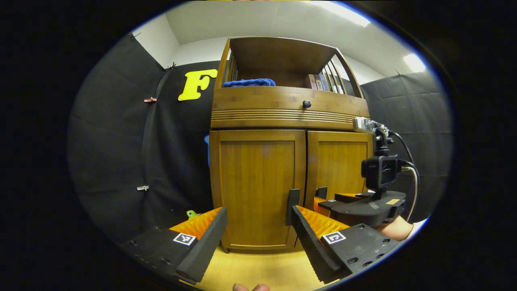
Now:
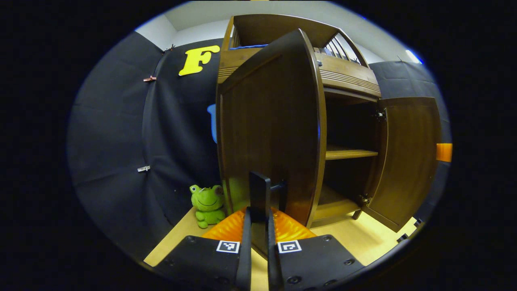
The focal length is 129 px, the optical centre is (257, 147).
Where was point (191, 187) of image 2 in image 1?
[188, 212]
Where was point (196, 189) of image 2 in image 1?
[192, 214]
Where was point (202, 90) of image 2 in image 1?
[199, 118]
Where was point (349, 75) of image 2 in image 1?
[338, 112]
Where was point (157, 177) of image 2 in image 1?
[155, 197]
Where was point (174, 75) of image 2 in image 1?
[173, 99]
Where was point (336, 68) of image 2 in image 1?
[325, 106]
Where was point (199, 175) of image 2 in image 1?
[194, 200]
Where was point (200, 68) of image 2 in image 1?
[198, 94]
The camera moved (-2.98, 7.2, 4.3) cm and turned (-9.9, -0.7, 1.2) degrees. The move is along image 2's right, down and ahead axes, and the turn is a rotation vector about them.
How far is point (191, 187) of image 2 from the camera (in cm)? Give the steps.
Same point in image 1: (188, 212)
Lens distortion: too large to triangulate
Depth ≈ 48.5 cm
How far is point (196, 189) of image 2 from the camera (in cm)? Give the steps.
Same point in image 1: (192, 214)
Lens distortion: too large to triangulate
Depth ≈ 48.8 cm
